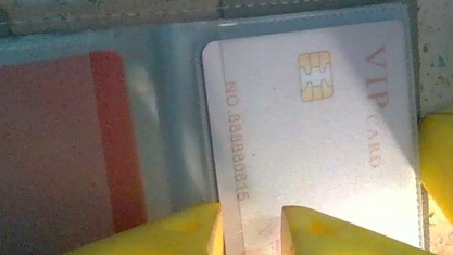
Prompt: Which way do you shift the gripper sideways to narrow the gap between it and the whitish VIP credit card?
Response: Right.

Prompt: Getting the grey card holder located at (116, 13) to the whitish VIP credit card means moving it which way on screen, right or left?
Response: Right.

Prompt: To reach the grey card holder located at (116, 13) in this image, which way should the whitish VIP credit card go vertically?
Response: Up.

